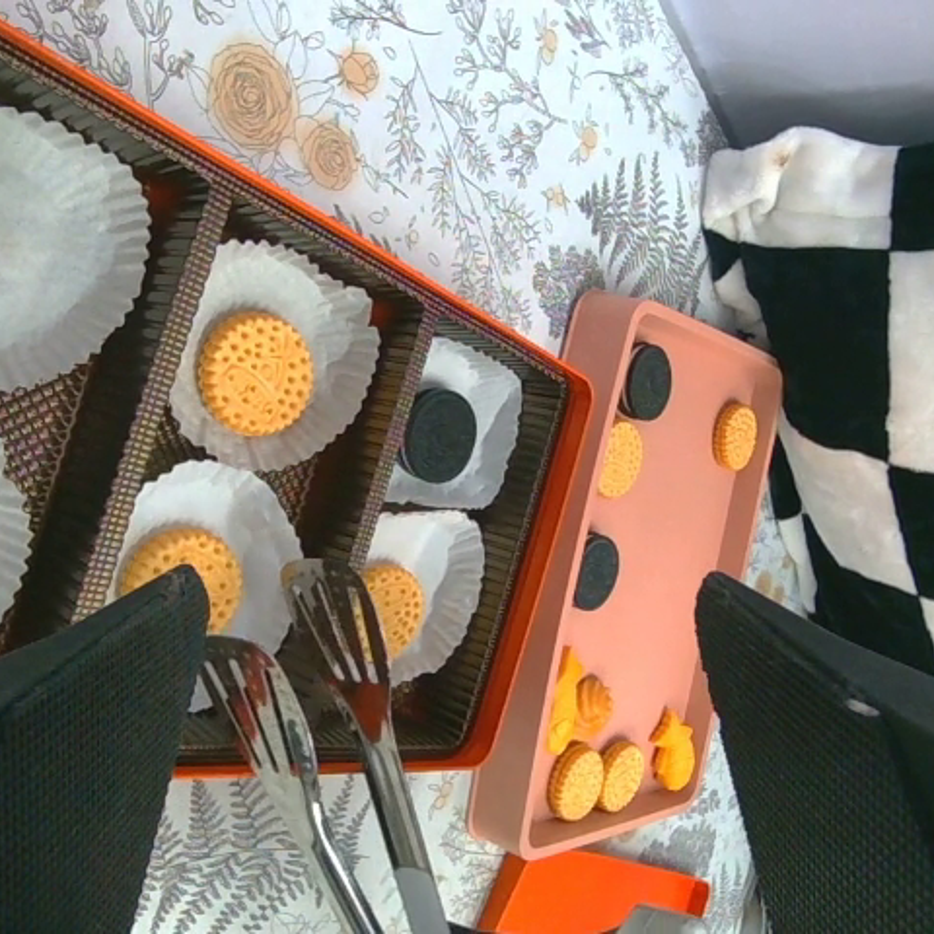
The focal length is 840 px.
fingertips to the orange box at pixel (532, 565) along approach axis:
152 mm
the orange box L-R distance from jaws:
35 mm right
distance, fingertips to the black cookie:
256 mm
